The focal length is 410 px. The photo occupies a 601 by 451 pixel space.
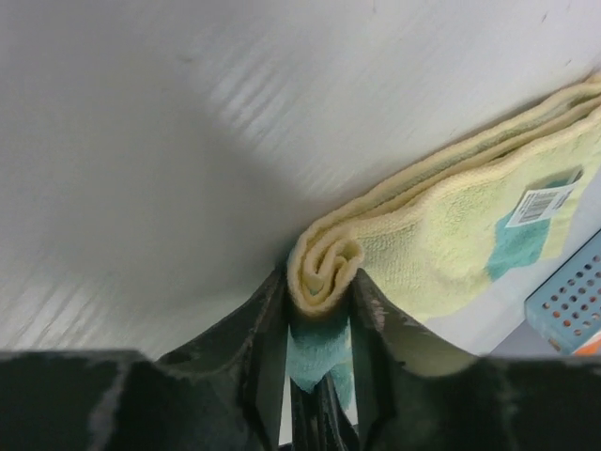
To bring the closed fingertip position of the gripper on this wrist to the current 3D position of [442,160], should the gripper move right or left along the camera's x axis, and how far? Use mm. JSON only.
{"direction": "right", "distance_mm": 49}

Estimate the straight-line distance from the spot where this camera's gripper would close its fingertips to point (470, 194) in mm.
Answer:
77

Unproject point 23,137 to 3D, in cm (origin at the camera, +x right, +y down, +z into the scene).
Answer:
(-4.9, -1.6, 7.5)

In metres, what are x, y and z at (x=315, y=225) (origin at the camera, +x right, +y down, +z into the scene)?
(0.005, 0.000, 0.137)

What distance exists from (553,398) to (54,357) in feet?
0.134

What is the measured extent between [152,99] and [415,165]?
0.100 m

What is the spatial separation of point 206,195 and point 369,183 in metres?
0.062

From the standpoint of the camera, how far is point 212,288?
0.134m

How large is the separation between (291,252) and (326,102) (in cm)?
5.1

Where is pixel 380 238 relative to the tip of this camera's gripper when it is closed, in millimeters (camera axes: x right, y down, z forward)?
(23, -14, 1)

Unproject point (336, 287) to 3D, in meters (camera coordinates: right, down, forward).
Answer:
(0.012, 0.020, 0.132)

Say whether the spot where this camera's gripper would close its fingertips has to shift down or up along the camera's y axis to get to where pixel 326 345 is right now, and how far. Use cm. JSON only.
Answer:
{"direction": "down", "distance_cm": 2.3}

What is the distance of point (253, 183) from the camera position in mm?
113

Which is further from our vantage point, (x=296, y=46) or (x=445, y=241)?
(x=445, y=241)

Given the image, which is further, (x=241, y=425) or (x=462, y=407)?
(x=241, y=425)

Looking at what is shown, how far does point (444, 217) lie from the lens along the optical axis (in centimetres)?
17.0

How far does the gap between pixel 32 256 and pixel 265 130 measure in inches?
2.34

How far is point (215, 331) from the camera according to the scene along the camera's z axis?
0.091 m

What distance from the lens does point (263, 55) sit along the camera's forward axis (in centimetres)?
9.0

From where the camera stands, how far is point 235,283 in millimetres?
139

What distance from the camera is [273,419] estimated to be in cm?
11.5

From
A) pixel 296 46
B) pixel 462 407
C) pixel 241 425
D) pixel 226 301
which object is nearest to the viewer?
pixel 462 407

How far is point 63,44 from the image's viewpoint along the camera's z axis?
0.226 ft

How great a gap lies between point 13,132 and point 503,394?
0.084 m

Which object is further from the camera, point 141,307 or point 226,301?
point 226,301

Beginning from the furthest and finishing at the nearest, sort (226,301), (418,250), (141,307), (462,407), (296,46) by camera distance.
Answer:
1. (418,250)
2. (226,301)
3. (141,307)
4. (296,46)
5. (462,407)

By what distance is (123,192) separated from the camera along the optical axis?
0.305ft
